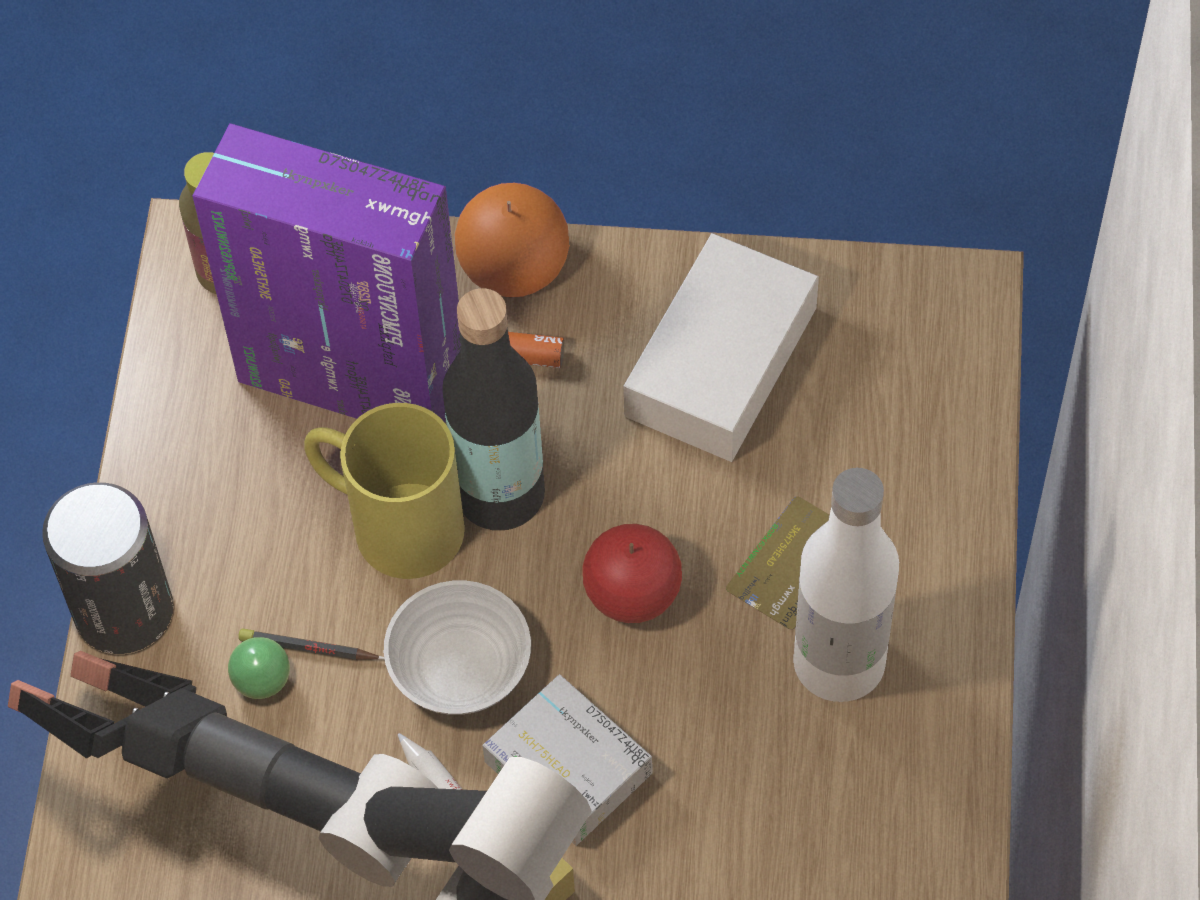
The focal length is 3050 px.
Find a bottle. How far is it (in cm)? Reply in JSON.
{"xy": [846, 593], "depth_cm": 184.5}
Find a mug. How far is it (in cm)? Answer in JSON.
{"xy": [397, 468], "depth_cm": 203.4}
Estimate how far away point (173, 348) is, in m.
2.12
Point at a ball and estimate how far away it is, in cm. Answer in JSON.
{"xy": [258, 668], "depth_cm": 195.1}
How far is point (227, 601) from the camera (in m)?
2.02
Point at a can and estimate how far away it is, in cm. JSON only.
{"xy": [108, 567], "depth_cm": 189.6}
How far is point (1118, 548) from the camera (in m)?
1.88
